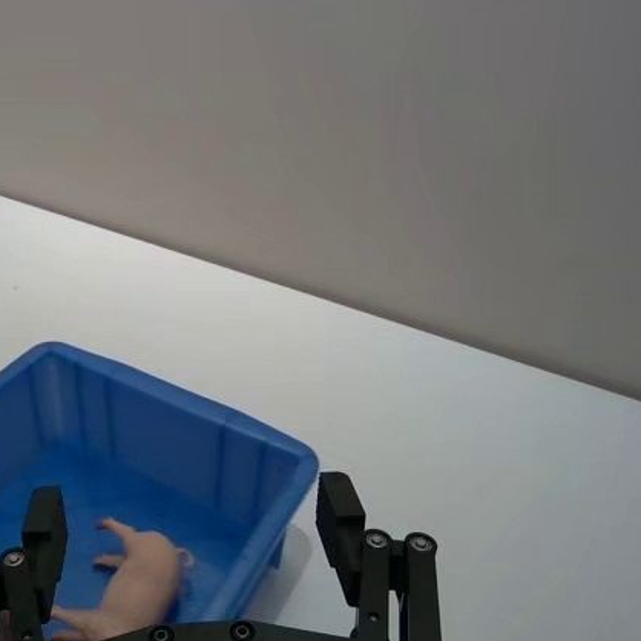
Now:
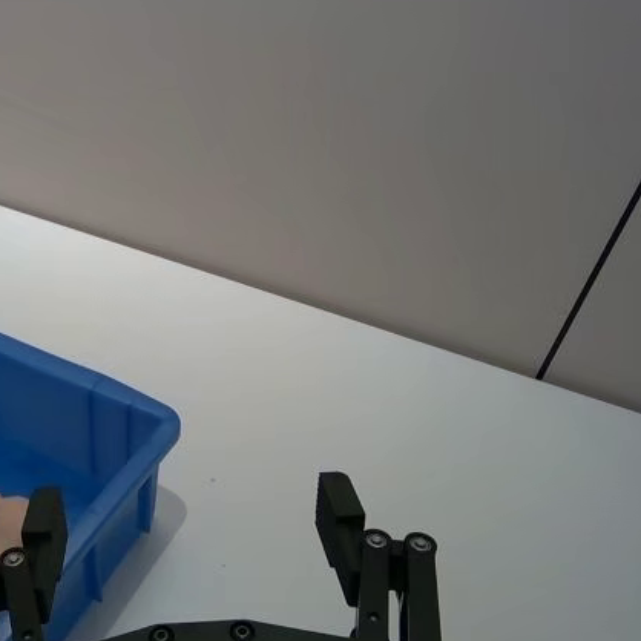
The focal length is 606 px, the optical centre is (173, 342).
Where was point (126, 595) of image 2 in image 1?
hidden
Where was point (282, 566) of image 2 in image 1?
hidden
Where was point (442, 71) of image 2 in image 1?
[575, 89]
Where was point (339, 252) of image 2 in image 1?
[449, 274]
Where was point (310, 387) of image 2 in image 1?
[425, 415]
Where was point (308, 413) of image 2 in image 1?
[426, 443]
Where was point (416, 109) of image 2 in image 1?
[542, 129]
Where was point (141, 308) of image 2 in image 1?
[243, 332]
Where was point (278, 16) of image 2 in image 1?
[393, 36]
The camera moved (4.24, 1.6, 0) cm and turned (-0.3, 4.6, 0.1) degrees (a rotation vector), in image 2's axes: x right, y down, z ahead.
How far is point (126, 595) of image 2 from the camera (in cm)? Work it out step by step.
Match in image 1: hidden, so can't triangulate
Depth ≈ 29.3 cm
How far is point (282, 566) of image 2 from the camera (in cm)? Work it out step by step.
Match in image 1: hidden, so can't triangulate
Depth ≈ 31.2 cm
